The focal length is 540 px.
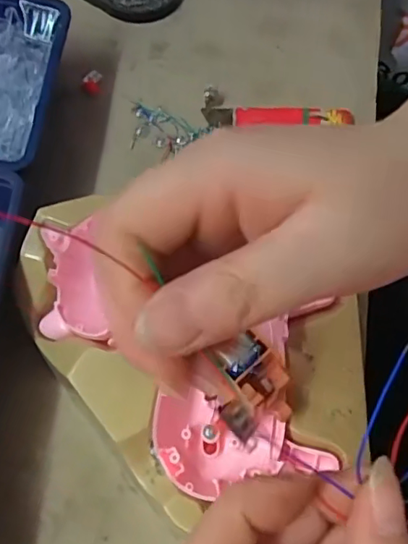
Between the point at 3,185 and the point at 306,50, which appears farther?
the point at 306,50

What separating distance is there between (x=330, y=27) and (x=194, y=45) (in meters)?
0.112

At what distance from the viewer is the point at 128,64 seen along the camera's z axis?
0.407 metres

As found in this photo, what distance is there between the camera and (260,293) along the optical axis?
0.135m

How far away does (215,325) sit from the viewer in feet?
0.442

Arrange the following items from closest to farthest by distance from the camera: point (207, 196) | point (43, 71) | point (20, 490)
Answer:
1. point (207, 196)
2. point (20, 490)
3. point (43, 71)

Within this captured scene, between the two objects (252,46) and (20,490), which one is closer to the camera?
(20,490)

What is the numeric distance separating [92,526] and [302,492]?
174mm

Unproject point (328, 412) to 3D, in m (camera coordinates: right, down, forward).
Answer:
(0.062, 0.069, 0.271)

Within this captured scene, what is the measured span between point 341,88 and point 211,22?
0.120 metres

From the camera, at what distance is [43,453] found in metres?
0.296

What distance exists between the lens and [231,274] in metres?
0.136

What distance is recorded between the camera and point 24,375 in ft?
0.979

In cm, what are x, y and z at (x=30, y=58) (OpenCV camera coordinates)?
(-11.8, -14.6, 35.9)

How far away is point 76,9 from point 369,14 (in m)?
0.245

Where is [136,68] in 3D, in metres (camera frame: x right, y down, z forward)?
(-0.052, -0.157, 0.406)

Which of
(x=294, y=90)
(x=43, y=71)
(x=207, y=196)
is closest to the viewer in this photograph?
(x=207, y=196)

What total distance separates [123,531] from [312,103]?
313 millimetres

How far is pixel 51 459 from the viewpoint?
0.296 meters

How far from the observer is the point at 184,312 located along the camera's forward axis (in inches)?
5.29

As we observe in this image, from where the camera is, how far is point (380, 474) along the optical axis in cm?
15.3

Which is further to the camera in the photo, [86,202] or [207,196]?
[86,202]
